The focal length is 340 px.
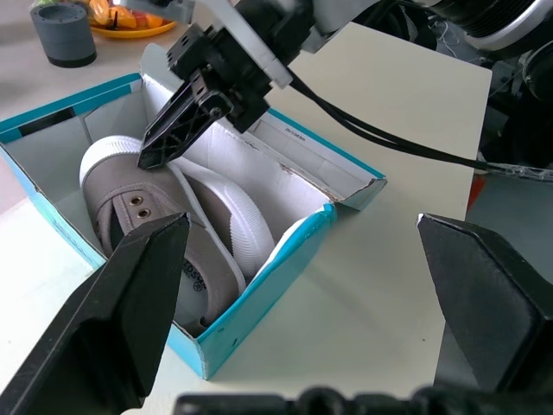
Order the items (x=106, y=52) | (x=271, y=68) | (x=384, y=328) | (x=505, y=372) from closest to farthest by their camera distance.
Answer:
1. (x=505, y=372)
2. (x=271, y=68)
3. (x=384, y=328)
4. (x=106, y=52)

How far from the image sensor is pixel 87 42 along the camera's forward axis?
1.313 feet

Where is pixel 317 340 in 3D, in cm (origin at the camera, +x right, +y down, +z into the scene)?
(2.9, 9.2, 23.4)

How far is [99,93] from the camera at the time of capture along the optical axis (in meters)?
0.27

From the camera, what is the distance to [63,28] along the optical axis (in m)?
0.37

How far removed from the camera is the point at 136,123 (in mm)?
304

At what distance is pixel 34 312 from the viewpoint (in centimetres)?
21.8

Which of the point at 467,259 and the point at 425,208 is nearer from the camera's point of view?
the point at 467,259

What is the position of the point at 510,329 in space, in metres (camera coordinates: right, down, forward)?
(0.045, 0.024, 0.064)

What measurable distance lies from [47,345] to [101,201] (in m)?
0.18

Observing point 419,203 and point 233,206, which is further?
point 419,203

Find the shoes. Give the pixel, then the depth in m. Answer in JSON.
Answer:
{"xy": [214, 258], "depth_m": 0.203}

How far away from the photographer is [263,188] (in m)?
0.27

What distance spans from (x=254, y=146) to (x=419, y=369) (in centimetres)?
19.6

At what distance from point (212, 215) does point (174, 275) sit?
0.14m

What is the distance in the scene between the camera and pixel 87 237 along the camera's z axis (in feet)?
0.85

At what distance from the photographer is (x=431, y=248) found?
96mm

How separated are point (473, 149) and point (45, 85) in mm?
496
